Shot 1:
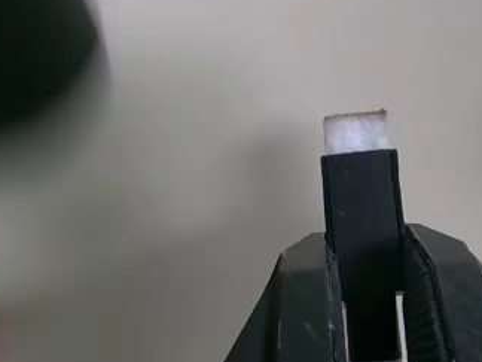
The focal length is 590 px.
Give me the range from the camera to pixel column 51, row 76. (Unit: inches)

That's 6.1 inches.

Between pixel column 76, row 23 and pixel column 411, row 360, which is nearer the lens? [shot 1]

Pixel column 411, row 360 is nearer the lens.

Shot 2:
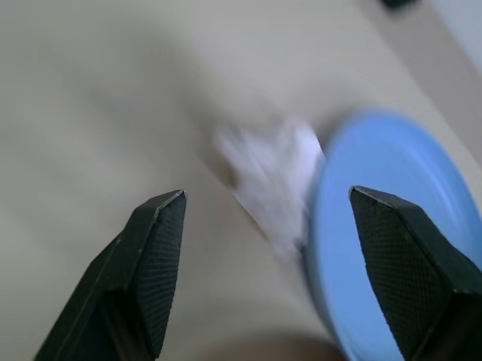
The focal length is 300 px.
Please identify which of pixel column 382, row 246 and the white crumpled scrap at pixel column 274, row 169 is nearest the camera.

It looks like pixel column 382, row 246 is nearer.

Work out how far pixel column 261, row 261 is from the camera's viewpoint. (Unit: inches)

Approximately 6.2 inches.

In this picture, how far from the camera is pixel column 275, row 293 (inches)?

Estimated at 6.1 inches.

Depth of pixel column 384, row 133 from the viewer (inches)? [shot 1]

The depth is 4.1 inches.

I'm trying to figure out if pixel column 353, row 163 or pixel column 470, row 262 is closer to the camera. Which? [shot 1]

Pixel column 470, row 262 is nearer the lens.

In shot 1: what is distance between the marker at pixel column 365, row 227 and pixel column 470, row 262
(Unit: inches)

~0.9 inches

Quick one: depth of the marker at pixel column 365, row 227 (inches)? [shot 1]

It's roughly 3.8 inches from the lens.

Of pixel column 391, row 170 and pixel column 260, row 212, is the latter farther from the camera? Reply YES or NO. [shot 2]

NO

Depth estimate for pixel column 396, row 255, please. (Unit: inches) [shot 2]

It's about 2.9 inches away.

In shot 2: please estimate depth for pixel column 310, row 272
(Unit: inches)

6.6 inches.

